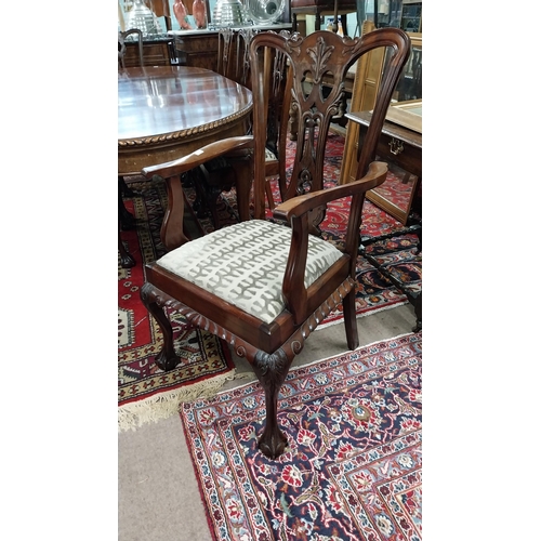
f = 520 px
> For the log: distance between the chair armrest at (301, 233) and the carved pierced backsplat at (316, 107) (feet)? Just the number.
1.7
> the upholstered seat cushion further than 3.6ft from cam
yep
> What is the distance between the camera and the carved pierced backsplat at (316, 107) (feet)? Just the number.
5.0
